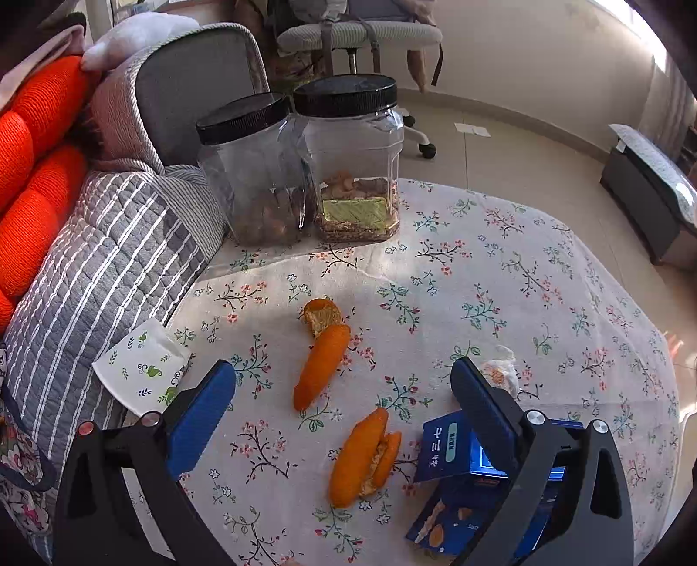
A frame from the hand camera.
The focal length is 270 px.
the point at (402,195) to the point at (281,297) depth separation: 7.3 centimeters.
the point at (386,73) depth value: 117.1 centimeters.
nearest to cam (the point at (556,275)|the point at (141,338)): The point at (141,338).
